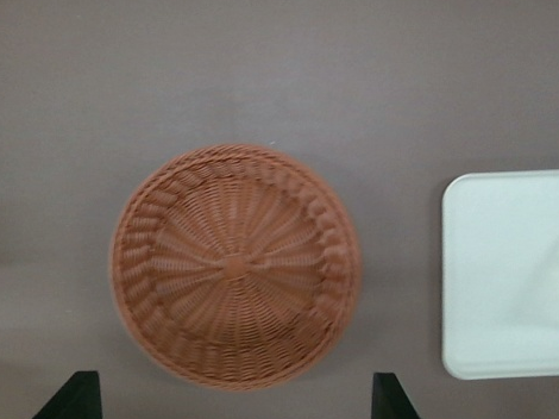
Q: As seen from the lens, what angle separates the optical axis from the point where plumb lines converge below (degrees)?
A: about 3°
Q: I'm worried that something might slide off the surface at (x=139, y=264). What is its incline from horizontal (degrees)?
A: about 55°
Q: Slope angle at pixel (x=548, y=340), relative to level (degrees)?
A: about 0°
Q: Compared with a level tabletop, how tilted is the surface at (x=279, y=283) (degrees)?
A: about 1°
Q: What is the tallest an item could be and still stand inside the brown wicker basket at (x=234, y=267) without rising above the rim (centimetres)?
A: about 5 cm
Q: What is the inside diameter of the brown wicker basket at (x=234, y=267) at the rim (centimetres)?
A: about 27 cm
